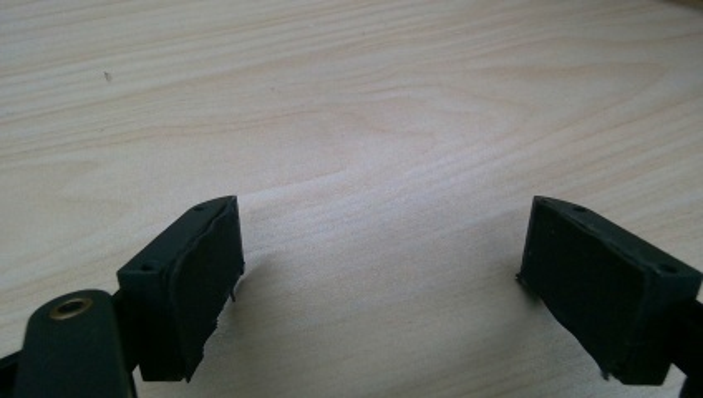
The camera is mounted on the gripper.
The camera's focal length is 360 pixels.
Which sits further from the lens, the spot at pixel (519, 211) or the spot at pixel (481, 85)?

The spot at pixel (481, 85)

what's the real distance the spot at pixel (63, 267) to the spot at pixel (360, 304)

About 3.6 inches

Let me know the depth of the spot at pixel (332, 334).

About 3.8 inches

